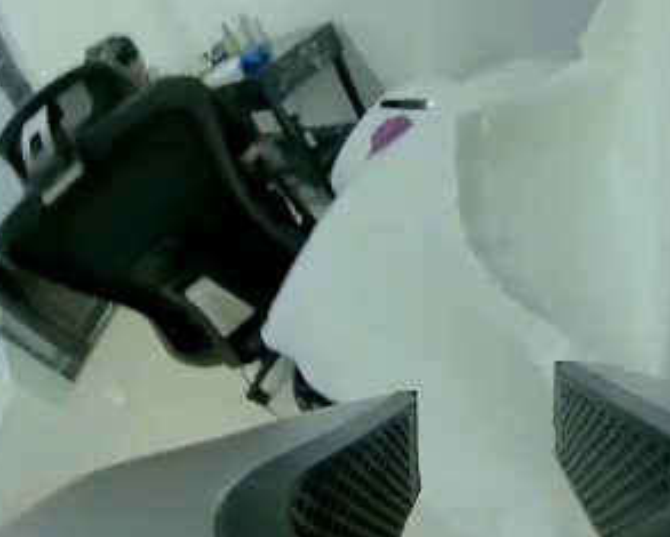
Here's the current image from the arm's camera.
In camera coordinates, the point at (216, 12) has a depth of 163.3 centimeters.
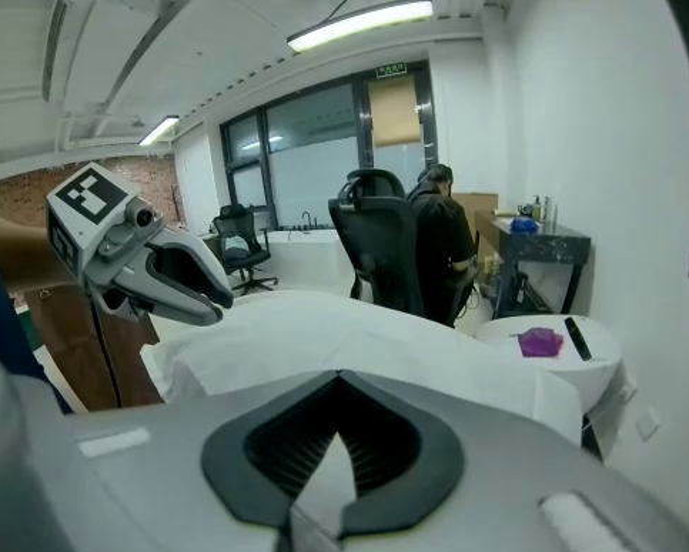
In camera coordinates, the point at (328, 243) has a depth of 232.9 centimeters.
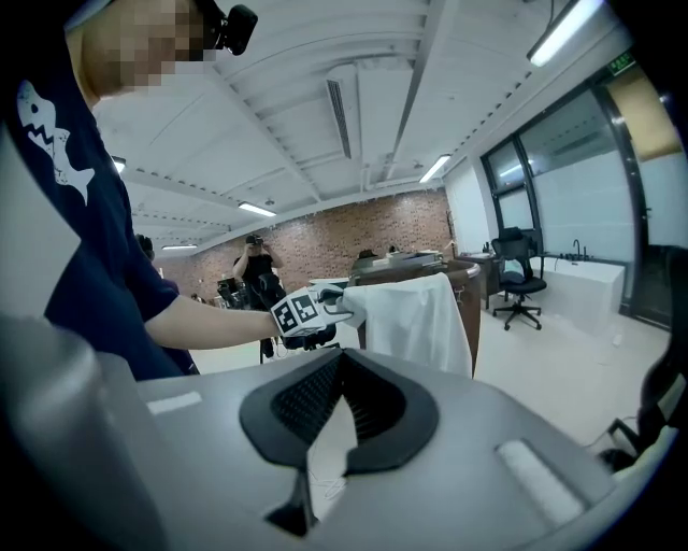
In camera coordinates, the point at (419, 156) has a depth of 282.9 centimeters.
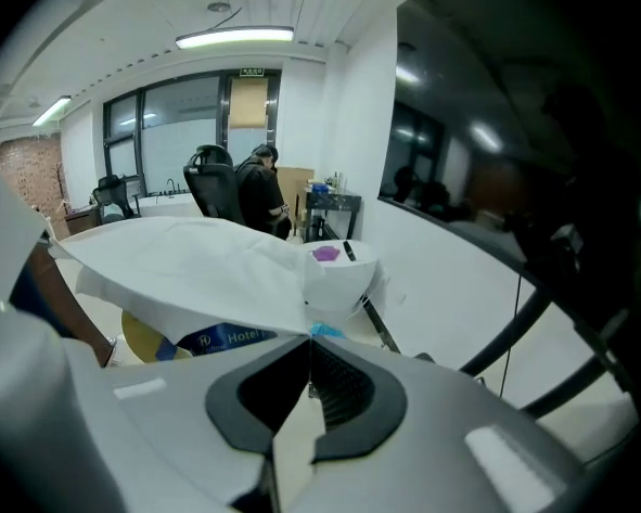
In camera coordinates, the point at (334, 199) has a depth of 134.9 centimeters.
